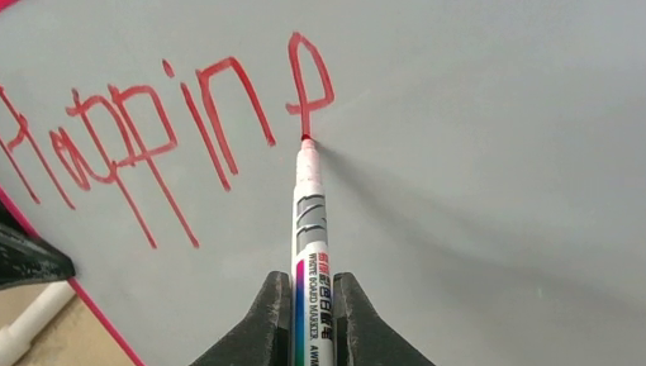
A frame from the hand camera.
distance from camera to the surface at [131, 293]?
29.2 centimeters
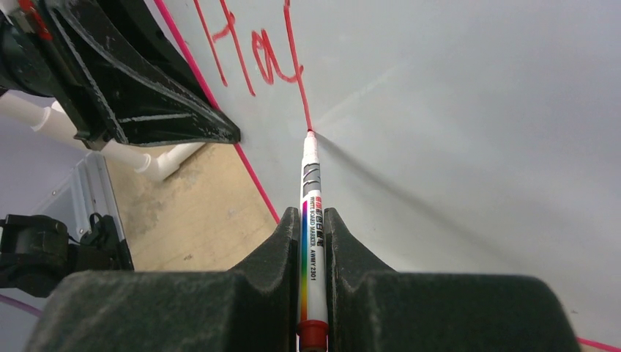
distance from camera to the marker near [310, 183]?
15.7 centimeters
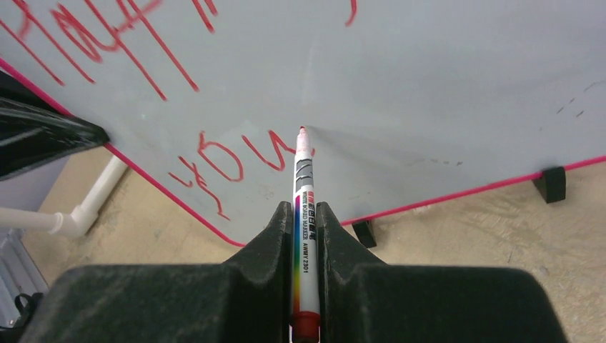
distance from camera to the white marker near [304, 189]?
14.4 centimeters
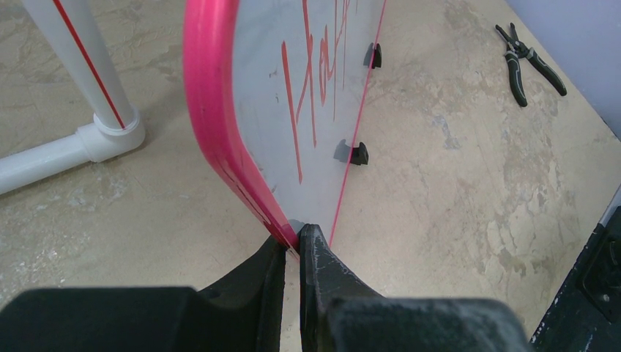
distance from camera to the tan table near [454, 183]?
41.9 centimeters
